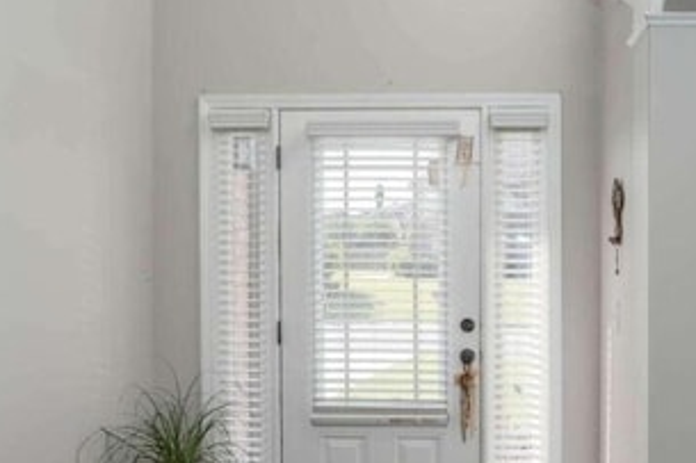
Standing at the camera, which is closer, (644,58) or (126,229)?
(644,58)

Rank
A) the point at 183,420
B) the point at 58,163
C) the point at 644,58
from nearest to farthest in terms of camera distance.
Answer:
the point at 644,58 → the point at 58,163 → the point at 183,420

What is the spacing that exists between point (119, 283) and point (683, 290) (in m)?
2.32

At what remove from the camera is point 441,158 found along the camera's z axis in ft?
10.7

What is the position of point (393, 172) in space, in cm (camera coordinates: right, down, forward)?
(22, -27, 330)

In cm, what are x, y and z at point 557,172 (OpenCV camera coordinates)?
(96, -27, 314)

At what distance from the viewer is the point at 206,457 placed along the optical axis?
11.1 feet

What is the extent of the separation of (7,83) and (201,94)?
40.0 inches

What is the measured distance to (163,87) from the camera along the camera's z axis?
353 cm

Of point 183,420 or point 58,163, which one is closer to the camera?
point 58,163

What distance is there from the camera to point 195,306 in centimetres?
347

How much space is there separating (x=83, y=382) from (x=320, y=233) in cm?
114

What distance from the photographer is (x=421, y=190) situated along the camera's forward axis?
3274mm

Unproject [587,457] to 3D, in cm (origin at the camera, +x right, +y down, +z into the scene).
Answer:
(109, 102, 306)

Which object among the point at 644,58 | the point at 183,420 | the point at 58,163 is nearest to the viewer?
the point at 644,58

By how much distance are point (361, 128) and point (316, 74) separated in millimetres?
334

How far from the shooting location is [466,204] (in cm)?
323

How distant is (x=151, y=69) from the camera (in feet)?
11.6

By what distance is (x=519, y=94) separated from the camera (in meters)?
3.19

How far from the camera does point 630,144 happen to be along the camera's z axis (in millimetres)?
2321

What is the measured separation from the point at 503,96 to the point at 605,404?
144 cm

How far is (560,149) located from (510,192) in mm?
300
